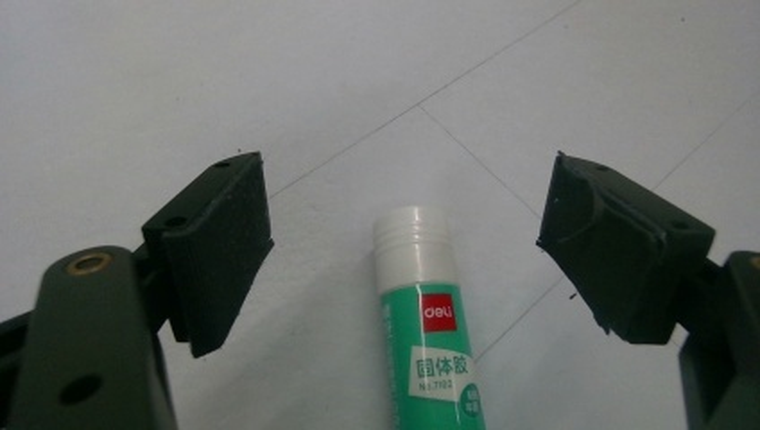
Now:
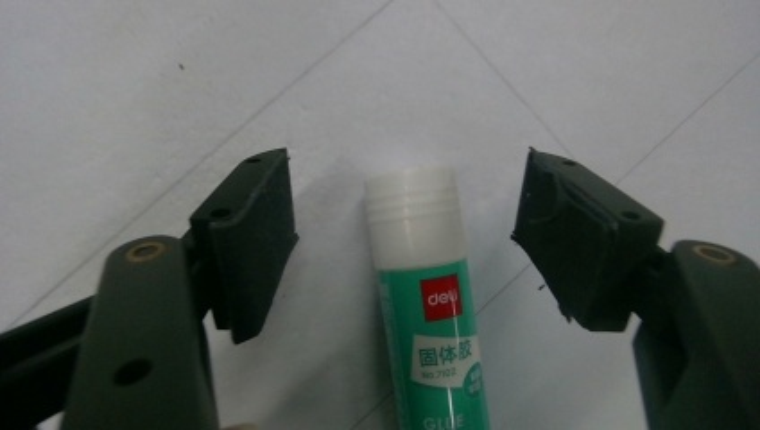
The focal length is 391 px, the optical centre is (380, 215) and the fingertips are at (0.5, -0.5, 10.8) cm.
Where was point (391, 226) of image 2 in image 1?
[391, 252]
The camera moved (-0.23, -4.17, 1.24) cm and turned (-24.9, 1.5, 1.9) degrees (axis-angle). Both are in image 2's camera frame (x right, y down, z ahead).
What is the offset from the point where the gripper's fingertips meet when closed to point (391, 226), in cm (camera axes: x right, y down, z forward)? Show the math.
Same point in image 1: (391, 252)
Lens distortion: small
With the camera's turn undone = (391, 252) rotated by (24.9, -1.5, -1.9) degrees = (379, 76)
Disparity in y = 76 - 226 = -150 px
Pixels from centre = 76 - 215 = -139 px
Depth = (focal length · move down - pixels from centre · move ahead) / disparity = (391 · (-4.17) - (-139) · 1.24) / (-150) = (-1630.47 - (-172.36)) / (-150) = -1458.11 / (-150) = 9.7 cm
Right of the camera = (x - centre x) · depth / focal length = (391 - 380) · 9.7 / 391 = 0.3 cm
Down from the camera = (y - centre y) · depth / focal length = (226 - 215) · 9.7 / 391 = 0.3 cm
Offset = (right, down, depth) - fingertips = (0.3, 0.3, 9.7) - (0.5, -0.5, 10.8) = (-0.2, 0.8, -1.1) cm
Between the fingers? yes
